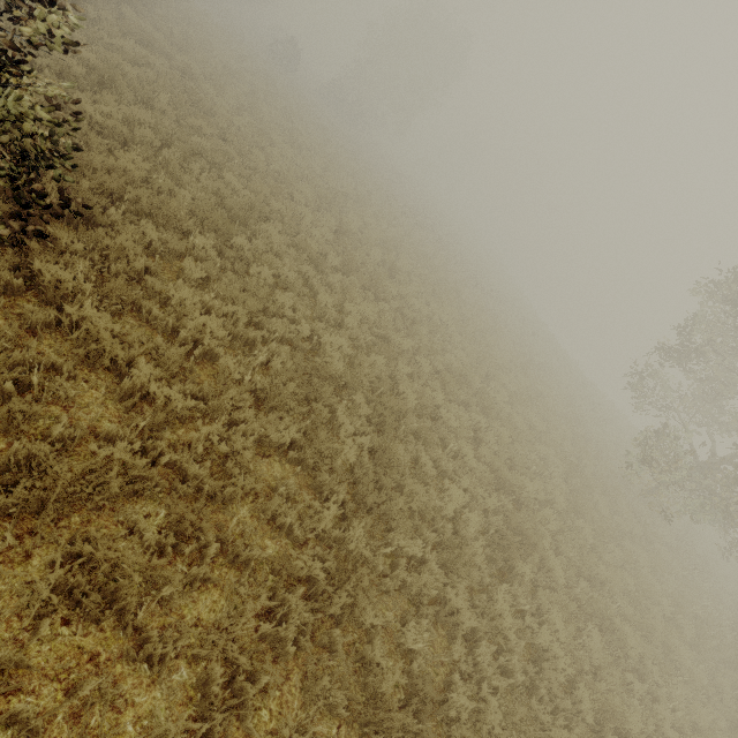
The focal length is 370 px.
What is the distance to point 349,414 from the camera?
7074 mm

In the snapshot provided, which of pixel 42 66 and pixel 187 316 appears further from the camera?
pixel 42 66

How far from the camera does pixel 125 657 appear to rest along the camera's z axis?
3.05m

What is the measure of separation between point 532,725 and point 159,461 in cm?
593

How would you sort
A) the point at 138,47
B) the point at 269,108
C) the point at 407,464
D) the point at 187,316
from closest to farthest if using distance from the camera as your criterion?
1. the point at 187,316
2. the point at 407,464
3. the point at 138,47
4. the point at 269,108

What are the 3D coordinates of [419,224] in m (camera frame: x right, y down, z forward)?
(3.60, -10.38, 26.47)

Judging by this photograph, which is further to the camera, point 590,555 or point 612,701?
point 590,555

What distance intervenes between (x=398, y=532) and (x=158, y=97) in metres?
12.5

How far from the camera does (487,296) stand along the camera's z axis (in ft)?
85.6

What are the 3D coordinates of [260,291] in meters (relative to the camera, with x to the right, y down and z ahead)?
(-2.13, -1.52, 7.21)

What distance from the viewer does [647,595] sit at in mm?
9984

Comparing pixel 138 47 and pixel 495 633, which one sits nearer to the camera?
pixel 495 633

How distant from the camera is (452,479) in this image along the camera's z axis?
818cm

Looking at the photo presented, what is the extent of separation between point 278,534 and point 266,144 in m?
14.9

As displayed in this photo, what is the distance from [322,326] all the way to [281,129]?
563 inches

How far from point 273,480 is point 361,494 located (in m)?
1.47

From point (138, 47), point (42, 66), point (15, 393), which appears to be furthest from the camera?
point (138, 47)

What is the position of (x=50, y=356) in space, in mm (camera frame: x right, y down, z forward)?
(-3401, -129, 3936)

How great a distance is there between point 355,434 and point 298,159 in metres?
13.6

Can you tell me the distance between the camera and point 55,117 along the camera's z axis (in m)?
4.64

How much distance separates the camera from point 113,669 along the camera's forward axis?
299 cm

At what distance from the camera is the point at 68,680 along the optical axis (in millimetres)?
2797

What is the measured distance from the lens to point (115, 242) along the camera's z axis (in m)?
5.72
